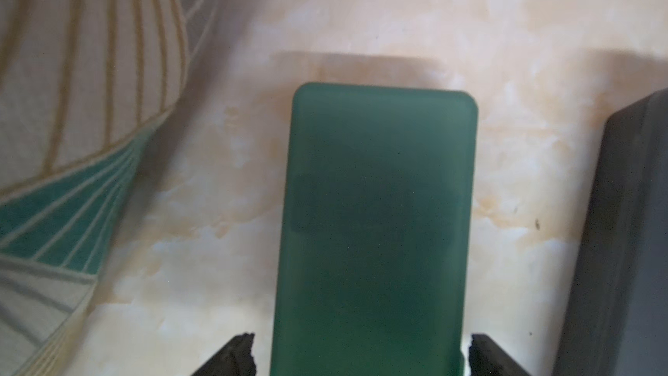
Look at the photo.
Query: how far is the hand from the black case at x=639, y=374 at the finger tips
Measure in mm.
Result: approx. 95 millimeters
